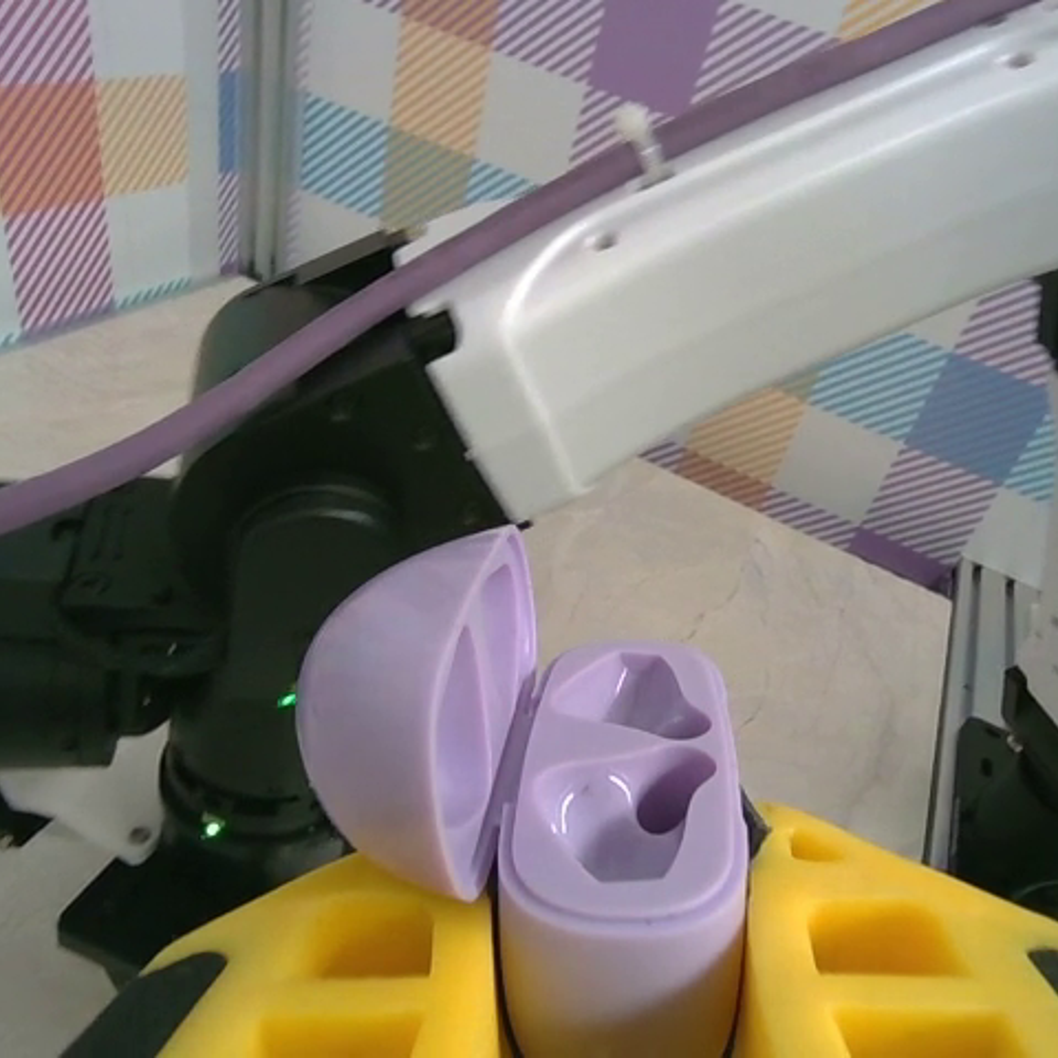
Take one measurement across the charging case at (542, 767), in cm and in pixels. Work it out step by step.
Actual size: about 4.4 cm
Endpoints: (384, 574), (735, 1002)
Apparent size = sqrt((735 - 384)^2 + (1002 - 574)^2) = 554 px
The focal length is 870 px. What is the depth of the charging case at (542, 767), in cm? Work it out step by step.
Depth = focal length * actual size / apparent size = 870 * 4.4 / 554 = 6.9 cm
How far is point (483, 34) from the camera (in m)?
0.708
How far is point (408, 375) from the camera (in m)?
0.167
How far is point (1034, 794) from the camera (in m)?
0.450
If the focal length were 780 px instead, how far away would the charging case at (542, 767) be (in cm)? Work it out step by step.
Depth = focal length * actual size / apparent size = 780 * 4.4 / 554 = 6.2 cm
